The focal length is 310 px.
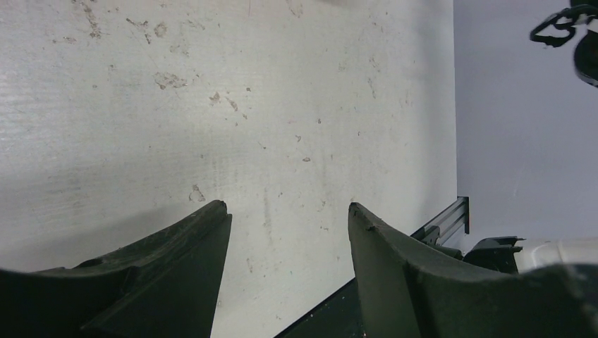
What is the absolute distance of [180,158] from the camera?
209 mm

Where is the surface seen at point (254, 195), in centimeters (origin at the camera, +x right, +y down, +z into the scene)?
(-3.6, 1.9, 25.8)

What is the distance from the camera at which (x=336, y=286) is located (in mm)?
351

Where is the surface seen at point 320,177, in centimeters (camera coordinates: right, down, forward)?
(2.4, 0.4, 32.3)

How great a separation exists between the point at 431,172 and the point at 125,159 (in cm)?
51.7

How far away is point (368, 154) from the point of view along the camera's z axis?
1.292 ft

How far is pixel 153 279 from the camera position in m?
0.073

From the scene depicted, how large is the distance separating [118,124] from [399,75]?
39.4 centimetres

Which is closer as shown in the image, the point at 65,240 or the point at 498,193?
the point at 65,240

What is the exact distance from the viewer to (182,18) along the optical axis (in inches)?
8.13

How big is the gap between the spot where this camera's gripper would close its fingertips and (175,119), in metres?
0.109

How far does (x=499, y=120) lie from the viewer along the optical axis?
648mm

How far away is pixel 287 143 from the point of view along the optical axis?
28.4 centimetres

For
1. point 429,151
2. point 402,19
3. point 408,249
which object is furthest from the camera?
point 429,151

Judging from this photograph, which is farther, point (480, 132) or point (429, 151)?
point (480, 132)

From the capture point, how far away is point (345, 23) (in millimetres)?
347

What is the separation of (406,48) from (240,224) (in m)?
0.388

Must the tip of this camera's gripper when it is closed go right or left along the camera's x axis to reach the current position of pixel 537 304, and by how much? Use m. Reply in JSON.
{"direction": "right", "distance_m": 0.033}

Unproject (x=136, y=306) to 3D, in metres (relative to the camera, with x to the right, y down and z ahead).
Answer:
(-0.035, 0.029, 0.066)

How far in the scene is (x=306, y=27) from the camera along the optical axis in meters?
0.299

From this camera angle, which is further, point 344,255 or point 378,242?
point 344,255

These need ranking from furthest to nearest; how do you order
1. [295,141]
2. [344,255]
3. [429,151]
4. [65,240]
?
[429,151], [344,255], [295,141], [65,240]

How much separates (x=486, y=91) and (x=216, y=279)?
72.4cm

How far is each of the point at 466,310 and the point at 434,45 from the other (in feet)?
2.013

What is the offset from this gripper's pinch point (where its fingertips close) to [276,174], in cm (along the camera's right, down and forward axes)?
(-1.4, -1.5, 12.6)

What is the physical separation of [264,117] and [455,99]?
0.596 m

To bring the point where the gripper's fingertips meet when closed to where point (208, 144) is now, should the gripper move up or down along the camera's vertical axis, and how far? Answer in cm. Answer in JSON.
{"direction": "up", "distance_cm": 3.8}
